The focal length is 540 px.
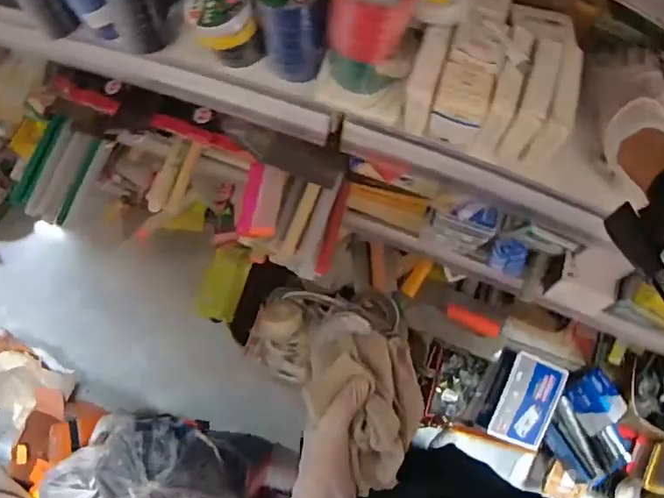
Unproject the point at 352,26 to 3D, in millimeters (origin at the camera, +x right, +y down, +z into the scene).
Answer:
(21, -189, 433)

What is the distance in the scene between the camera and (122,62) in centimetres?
59.3

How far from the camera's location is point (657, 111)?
42.5 centimetres

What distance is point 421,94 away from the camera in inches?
18.67

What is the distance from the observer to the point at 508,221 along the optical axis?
30.19 inches

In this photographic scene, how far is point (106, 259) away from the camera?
4.394 feet

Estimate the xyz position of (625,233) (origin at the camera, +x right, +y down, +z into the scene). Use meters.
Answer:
(0.257, -0.010, 0.419)

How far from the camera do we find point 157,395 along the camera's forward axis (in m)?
1.46

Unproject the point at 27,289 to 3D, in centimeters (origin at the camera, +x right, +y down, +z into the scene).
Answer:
(-89.8, 13.1, 141.9)

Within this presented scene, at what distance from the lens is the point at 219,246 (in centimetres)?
123.3

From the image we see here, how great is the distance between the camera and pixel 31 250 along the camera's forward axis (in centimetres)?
139.2

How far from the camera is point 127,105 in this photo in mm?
781
